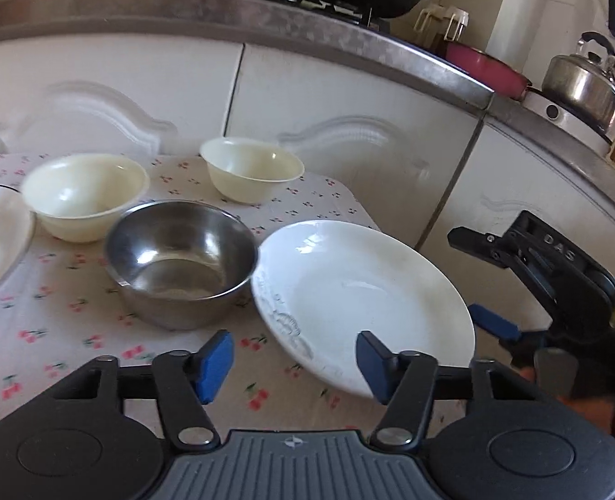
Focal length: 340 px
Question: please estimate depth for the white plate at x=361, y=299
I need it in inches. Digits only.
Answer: 10.1

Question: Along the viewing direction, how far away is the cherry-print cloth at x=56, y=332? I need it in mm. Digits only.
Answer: 152

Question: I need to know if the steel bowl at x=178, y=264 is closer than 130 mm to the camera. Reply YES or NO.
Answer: NO.

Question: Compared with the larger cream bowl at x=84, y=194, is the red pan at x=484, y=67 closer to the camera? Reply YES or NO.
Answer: NO.

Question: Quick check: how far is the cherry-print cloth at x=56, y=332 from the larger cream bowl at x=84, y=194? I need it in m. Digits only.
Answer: 0.153

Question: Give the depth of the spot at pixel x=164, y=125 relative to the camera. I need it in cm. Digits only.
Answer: 34.4

